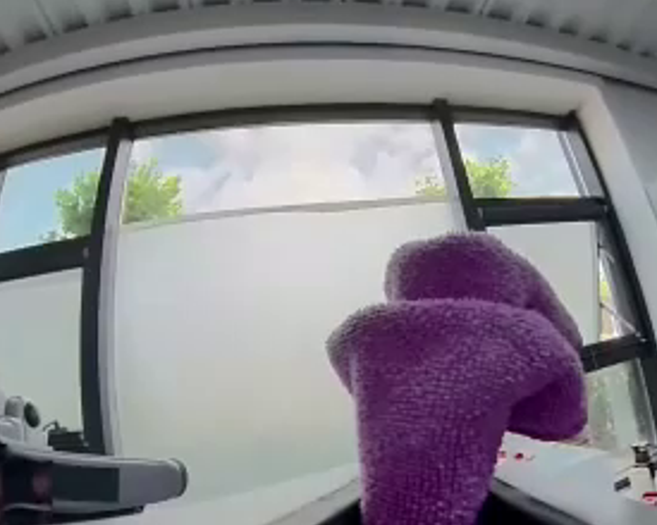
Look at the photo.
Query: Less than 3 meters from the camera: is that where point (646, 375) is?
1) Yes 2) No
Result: 1)
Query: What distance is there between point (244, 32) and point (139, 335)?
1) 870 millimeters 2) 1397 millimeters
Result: 2)
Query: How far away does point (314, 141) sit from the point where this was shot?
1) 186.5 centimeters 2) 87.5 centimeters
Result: 1)
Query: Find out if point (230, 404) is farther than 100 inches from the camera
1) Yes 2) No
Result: 2)
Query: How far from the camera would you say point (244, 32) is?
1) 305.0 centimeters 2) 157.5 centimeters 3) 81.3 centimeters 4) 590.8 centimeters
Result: 2)
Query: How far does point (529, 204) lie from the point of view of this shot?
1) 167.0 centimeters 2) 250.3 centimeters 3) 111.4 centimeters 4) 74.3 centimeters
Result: 1)
